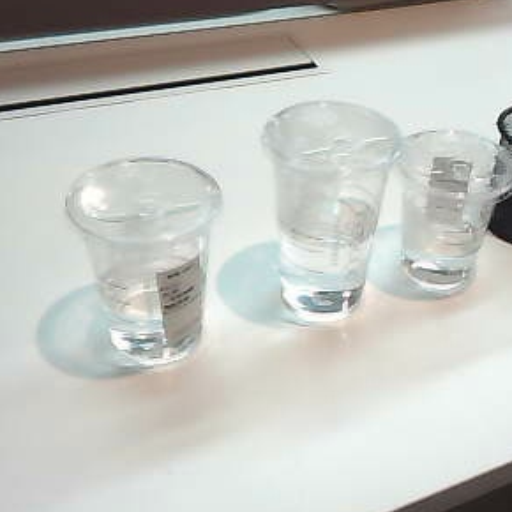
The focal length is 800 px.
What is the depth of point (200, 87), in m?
0.898
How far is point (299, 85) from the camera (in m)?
0.921
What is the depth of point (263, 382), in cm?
55.8
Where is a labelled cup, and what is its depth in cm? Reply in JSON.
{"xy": [143, 212], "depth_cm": 49.9}
